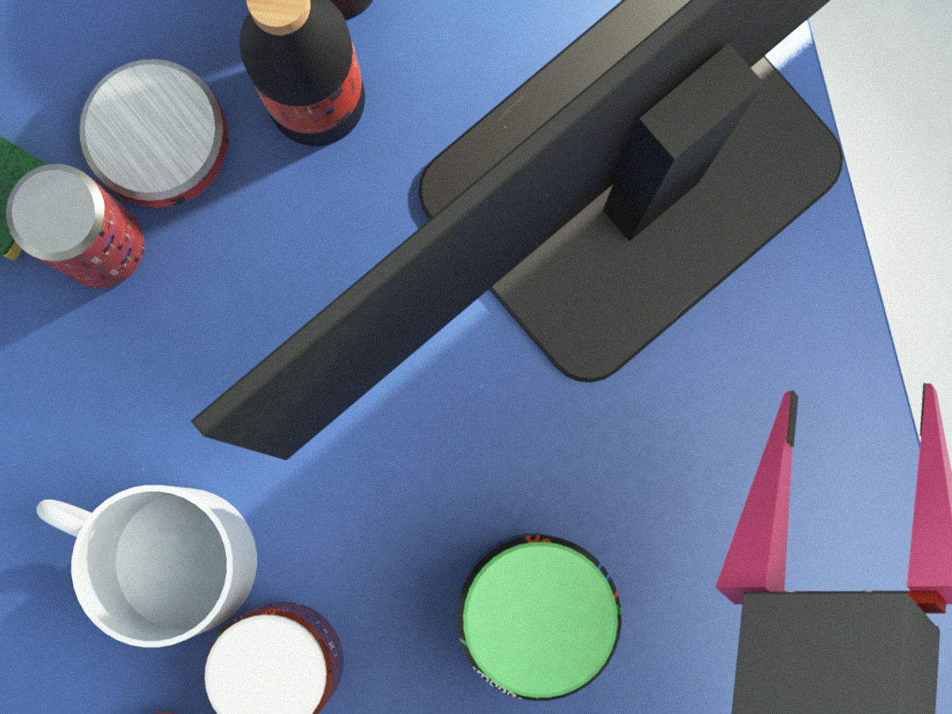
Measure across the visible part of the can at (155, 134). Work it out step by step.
Physical size ≈ 8.8 cm
Edge pixels: (101, 80), (207, 186)
Size in pixels = √((207 - 101)² + (186 - 80)²) = 150 px
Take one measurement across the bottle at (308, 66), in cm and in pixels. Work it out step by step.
Physical size ≈ 5.8 cm
Edge pixels: (252, 82), (355, 54)
Size in pixels = √((355 - 252)² + (82 - 54)²) = 107 px
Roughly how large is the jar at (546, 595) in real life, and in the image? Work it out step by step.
Physical size ≈ 8.7 cm
Edge pixels: (513, 696), (565, 539)
Size in pixels = √((565 - 513)² + (696 - 539)²) = 165 px
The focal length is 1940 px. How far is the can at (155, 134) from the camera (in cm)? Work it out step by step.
Distance from the camera = focal length × physical size / size in pixels = 1940 × 8.8 / 150 = 113.8 cm
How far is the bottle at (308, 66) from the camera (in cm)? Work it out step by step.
Distance from the camera = focal length × physical size / size in pixels = 1940 × 5.8 / 107 = 105.2 cm
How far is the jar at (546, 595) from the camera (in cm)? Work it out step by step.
Distance from the camera = focal length × physical size / size in pixels = 1940 × 8.7 / 165 = 102.3 cm
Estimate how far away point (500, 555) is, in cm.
101.4
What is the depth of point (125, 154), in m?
1.14
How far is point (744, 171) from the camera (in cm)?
116.8
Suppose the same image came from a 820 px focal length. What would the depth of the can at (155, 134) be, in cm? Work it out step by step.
Distance from the camera = focal length × physical size / size in pixels = 820 × 8.8 / 150 = 48.1 cm
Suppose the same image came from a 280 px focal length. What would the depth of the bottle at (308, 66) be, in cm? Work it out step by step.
Distance from the camera = focal length × physical size / size in pixels = 280 × 5.8 / 107 = 15.2 cm
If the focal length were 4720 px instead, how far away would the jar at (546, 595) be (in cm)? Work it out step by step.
Distance from the camera = focal length × physical size / size in pixels = 4720 × 8.7 / 165 = 248.9 cm
